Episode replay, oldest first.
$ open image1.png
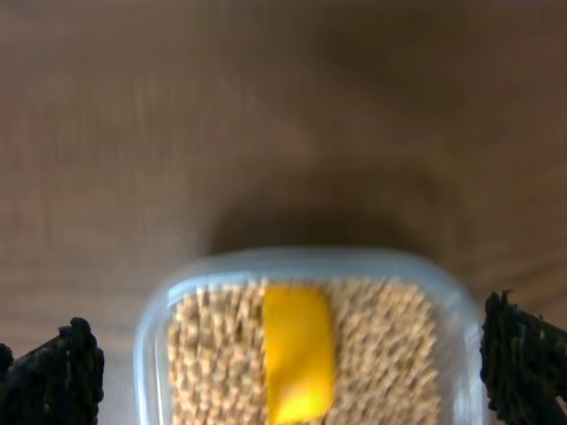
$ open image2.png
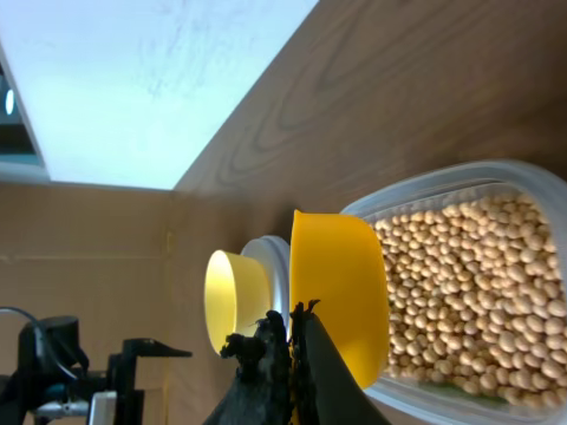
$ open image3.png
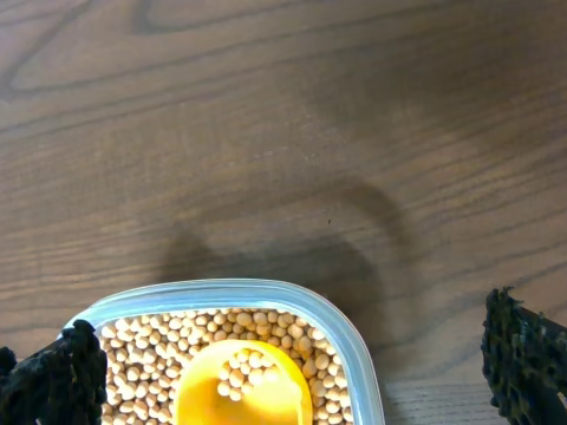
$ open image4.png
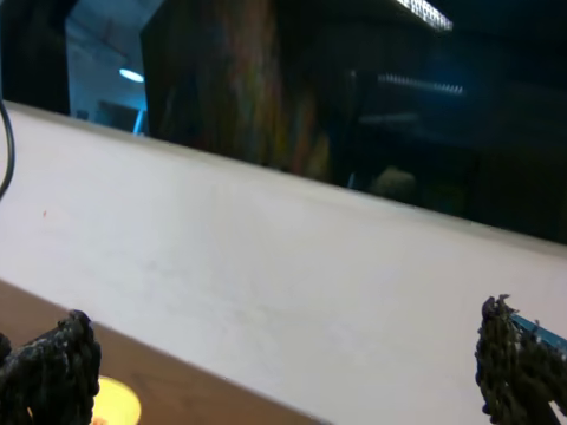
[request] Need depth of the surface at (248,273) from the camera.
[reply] approximately 672 mm
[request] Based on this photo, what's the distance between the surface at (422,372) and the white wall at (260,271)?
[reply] approximately 300 mm
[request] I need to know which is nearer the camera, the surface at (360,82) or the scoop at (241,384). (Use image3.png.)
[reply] the scoop at (241,384)
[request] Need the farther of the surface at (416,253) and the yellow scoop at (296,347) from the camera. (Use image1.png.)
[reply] the surface at (416,253)
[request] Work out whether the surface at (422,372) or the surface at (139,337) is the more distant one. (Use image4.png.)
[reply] the surface at (139,337)
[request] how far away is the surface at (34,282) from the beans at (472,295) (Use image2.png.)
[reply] approximately 1165 mm
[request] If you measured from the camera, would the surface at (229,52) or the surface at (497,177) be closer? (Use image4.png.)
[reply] the surface at (497,177)
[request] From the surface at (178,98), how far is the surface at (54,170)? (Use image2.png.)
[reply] approximately 587 mm
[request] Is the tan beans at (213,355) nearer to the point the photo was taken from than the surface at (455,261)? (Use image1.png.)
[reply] yes
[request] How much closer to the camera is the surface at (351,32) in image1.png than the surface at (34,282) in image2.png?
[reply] 807 mm
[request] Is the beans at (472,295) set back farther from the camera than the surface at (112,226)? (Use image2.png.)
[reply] no
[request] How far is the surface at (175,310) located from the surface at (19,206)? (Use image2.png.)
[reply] approximately 526 mm
